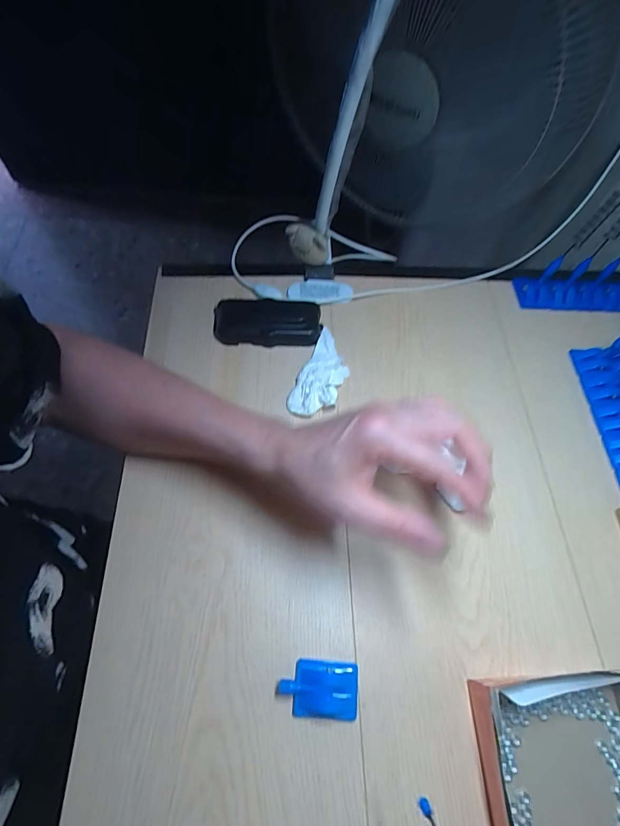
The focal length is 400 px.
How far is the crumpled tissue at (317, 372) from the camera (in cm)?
39.5
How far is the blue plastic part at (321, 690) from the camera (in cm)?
28.5
